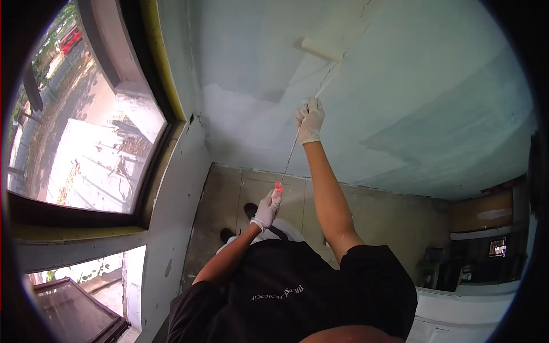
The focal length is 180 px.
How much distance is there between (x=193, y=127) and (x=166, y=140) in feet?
0.591

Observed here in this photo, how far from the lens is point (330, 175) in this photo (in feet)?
1.454

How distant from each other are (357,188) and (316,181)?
1.706m

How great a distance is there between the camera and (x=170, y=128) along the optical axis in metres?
0.654

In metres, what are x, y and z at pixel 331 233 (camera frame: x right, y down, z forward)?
(0.145, 0.147, 0.412)

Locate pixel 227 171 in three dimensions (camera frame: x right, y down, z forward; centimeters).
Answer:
(-41.3, -2.8, 150.4)

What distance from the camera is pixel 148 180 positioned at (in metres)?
0.579

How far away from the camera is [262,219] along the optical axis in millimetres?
540

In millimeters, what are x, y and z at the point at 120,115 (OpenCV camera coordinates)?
(-1537, -597, 1176)

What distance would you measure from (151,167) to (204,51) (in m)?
0.485

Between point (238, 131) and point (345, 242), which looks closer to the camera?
point (345, 242)

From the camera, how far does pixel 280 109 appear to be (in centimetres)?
71.0

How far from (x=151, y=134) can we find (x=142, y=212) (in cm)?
82.9

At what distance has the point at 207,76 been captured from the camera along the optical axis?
52.5 centimetres

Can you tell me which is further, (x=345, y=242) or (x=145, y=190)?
(x=145, y=190)

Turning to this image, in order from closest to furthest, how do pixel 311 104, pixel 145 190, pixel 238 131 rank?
pixel 311 104 < pixel 145 190 < pixel 238 131

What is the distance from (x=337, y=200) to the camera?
428mm

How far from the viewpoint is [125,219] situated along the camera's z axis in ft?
1.509

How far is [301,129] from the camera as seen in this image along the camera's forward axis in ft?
1.481

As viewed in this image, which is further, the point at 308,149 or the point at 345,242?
the point at 308,149

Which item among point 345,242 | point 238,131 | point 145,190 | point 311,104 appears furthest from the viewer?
point 238,131

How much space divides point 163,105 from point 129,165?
153.4 centimetres

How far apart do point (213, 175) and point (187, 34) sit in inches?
47.87
